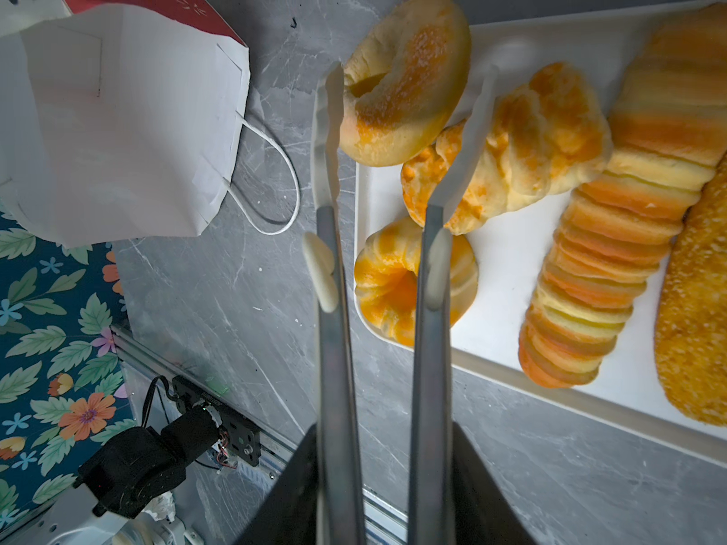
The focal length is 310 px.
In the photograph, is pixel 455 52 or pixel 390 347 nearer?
pixel 455 52

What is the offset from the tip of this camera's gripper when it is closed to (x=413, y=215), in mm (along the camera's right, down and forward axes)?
(28, -83, 102)

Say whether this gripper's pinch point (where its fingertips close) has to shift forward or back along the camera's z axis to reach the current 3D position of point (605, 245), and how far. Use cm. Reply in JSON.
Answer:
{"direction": "forward", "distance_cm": 6.0}

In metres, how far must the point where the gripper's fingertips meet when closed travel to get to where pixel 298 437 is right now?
0.374

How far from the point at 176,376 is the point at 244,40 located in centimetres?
50.2

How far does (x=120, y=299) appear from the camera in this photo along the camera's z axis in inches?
26.05

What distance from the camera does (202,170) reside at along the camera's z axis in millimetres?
358

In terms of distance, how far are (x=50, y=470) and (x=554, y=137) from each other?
952 mm

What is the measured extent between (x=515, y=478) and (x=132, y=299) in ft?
2.085

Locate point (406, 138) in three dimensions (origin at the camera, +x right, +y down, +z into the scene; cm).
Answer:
(2.4, -6.8, 16.4)

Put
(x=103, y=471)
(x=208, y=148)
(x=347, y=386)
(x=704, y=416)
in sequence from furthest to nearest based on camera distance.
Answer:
(x=103, y=471) → (x=208, y=148) → (x=704, y=416) → (x=347, y=386)

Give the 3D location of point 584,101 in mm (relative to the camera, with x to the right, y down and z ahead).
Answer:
(107, -77, 138)

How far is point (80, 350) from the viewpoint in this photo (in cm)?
63.3

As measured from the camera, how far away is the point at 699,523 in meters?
0.199

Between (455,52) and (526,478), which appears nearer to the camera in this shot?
(455,52)

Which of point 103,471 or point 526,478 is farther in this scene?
point 103,471

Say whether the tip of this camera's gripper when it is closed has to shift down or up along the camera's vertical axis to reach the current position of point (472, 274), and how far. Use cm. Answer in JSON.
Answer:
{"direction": "up", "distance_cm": 4.6}

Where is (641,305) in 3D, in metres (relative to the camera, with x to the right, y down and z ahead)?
(0.173, 0.019, 0.179)

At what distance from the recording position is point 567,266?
17.2cm

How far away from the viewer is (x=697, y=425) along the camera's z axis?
0.181 meters

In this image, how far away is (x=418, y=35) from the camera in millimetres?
149

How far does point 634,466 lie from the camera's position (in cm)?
21.0

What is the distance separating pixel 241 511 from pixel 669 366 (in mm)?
667

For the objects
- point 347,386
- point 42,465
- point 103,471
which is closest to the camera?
point 347,386

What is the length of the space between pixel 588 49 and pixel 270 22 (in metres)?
0.244

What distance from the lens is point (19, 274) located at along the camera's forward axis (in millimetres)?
537

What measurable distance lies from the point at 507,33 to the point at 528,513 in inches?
13.90
